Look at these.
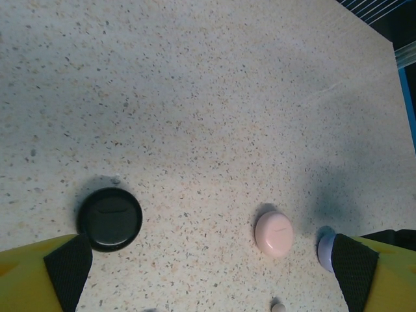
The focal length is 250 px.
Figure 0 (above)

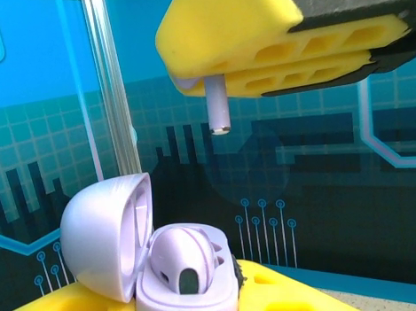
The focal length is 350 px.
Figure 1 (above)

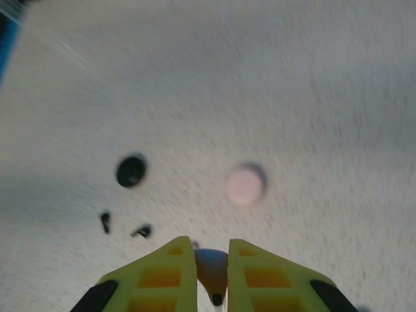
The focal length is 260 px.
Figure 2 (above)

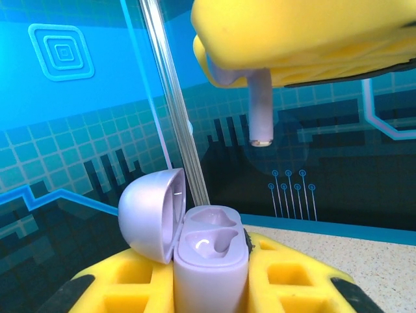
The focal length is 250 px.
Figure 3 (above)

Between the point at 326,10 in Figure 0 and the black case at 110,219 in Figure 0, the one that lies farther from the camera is the point at 326,10 in Figure 0.
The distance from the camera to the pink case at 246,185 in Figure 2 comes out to 31 cm.
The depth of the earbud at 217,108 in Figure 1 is 10 cm.
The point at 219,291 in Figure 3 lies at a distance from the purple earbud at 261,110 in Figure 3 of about 4 cm.
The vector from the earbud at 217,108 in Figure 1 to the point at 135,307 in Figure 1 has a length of 6 cm.
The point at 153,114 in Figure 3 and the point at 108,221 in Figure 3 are 32 cm apart.
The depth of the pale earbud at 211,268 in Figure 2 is 9 cm.
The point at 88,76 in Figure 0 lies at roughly 22 cm from the camera.
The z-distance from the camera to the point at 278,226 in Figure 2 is 30 cm.
